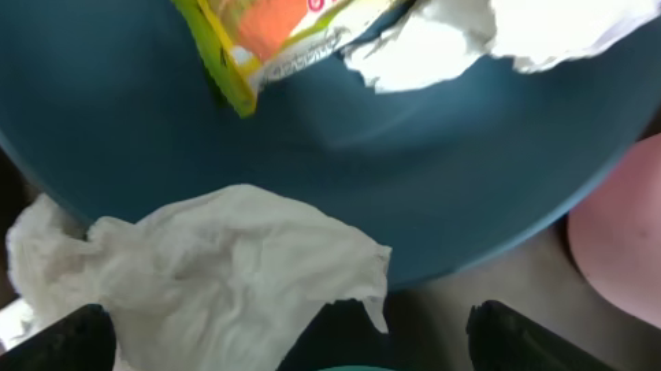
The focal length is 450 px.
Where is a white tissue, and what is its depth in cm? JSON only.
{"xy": [212, 278], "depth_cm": 9.1}
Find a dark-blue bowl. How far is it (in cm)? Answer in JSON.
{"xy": [446, 166], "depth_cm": 13.4}
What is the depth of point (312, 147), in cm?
15.3
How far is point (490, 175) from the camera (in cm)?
12.4
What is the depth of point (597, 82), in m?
0.120
